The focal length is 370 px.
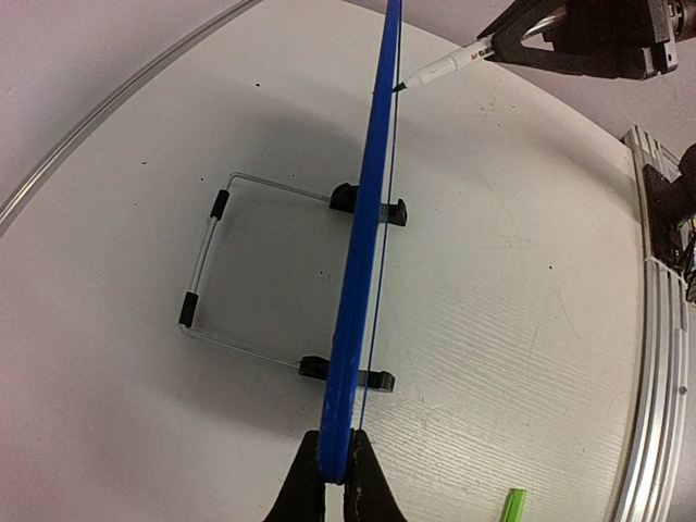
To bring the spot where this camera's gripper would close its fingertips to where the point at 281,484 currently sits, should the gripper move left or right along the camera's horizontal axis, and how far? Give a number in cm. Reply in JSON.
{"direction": "left", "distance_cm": 4.3}

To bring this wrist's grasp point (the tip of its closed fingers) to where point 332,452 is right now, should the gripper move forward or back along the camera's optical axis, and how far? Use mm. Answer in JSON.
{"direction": "back", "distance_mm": 27}

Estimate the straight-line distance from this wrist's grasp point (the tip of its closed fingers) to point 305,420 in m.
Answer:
0.189

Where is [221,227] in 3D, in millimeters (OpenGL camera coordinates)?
(-108, 24, -329)

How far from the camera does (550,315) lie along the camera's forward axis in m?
0.336

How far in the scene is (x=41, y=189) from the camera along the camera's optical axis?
32.0cm

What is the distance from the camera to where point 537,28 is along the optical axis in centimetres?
16.7

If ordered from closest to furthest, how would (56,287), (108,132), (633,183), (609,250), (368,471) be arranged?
1. (368,471)
2. (56,287)
3. (108,132)
4. (609,250)
5. (633,183)

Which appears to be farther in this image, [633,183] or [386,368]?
[633,183]

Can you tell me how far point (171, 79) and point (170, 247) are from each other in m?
0.254

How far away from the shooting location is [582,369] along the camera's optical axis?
31.3 cm

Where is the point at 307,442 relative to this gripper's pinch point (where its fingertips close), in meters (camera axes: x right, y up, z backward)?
(-0.008, 0.006, 0.011)

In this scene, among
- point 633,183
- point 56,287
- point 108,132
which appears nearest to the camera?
point 56,287

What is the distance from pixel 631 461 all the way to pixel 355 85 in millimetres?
560

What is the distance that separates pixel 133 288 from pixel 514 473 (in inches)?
14.67

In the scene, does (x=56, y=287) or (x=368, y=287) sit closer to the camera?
(x=368, y=287)

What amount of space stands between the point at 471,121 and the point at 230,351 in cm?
40.6

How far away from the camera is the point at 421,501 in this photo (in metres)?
0.244

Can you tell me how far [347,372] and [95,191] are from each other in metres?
0.374

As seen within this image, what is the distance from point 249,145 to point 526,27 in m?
0.298

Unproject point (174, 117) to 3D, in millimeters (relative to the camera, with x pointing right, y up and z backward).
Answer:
(-192, 159, -385)

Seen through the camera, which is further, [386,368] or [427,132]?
[427,132]

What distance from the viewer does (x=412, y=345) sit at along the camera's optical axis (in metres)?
0.304

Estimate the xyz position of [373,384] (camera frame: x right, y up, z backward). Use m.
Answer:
(0.027, -0.102, -0.277)

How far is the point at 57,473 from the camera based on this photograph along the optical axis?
0.674 feet

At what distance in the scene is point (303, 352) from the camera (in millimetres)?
289

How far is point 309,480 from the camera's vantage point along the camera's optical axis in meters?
0.067
